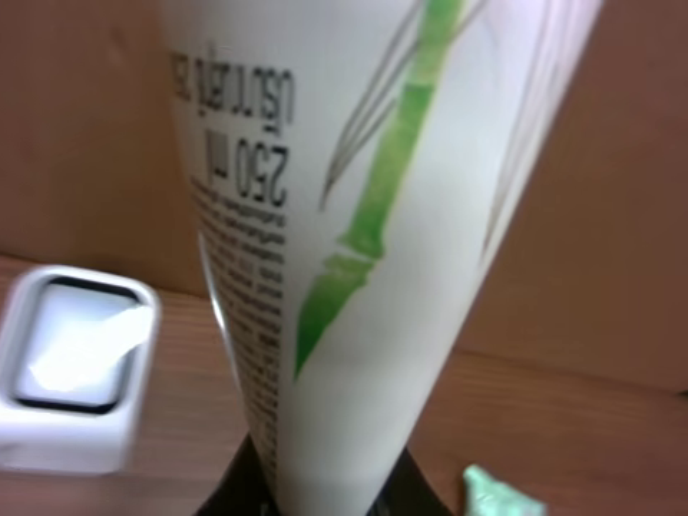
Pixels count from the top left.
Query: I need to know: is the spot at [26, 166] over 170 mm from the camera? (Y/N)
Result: Y
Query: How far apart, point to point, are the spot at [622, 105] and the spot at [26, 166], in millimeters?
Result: 403 mm
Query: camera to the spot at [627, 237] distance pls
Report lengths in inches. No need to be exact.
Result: 16 in
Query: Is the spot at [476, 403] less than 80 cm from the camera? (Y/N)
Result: Y
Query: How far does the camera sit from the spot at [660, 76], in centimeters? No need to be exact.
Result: 28 cm
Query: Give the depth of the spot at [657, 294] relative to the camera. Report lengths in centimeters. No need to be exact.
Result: 47 cm
